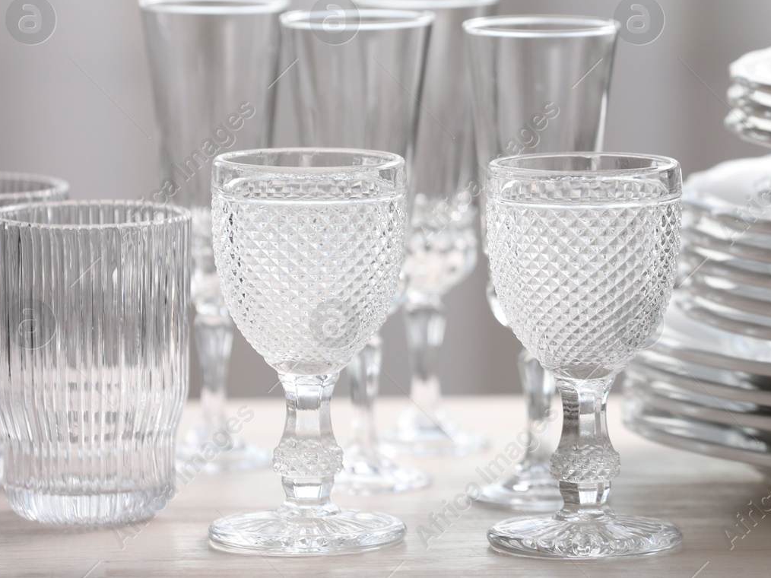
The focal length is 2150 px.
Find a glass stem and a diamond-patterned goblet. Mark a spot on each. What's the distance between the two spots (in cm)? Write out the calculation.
Glass stem: at (308, 446), depth ≈ 86.1 cm
Diamond-patterned goblet: at (585, 320), depth ≈ 84.3 cm
Difference across the image ≈ 12.2 cm
Depth difference = 86.1 - 84.3 = 1.8 cm
Total distance = √(difference across the image² + depth difference²) = √(12.2² + 1.8²) = 12.3 cm
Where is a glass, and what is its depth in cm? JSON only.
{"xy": [536, 117], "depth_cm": 95.2}
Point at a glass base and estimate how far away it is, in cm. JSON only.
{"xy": [304, 533], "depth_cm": 85.0}
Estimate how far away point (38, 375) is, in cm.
87.4
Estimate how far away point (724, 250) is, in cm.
91.7
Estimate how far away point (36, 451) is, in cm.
87.7
